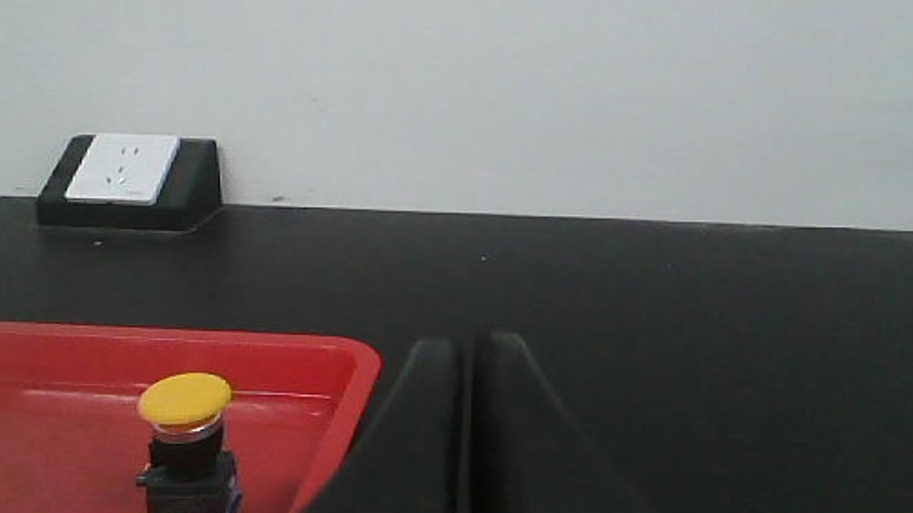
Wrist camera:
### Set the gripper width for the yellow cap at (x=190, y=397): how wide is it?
3.8 centimetres

